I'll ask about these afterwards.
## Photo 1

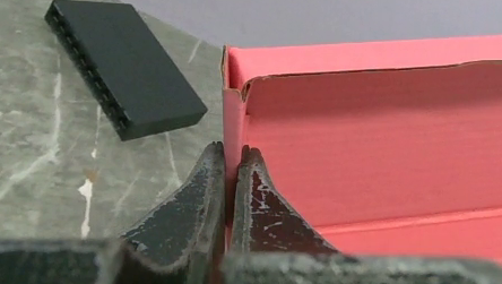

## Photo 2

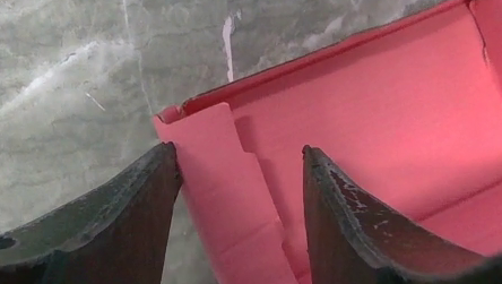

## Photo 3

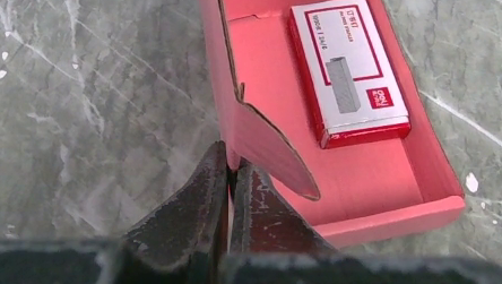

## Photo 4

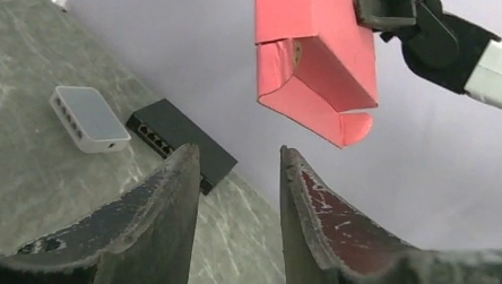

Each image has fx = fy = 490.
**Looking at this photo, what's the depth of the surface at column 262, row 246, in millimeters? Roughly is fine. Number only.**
709

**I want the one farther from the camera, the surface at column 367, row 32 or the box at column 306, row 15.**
surface at column 367, row 32

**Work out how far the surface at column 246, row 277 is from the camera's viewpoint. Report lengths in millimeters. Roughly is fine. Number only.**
638

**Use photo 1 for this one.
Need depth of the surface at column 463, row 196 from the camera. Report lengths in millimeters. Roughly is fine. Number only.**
183

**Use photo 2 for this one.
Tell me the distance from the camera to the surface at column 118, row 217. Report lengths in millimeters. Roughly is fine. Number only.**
98

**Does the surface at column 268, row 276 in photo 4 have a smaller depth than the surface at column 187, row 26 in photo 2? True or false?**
False.

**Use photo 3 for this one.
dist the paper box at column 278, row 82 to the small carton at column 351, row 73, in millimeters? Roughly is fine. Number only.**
35

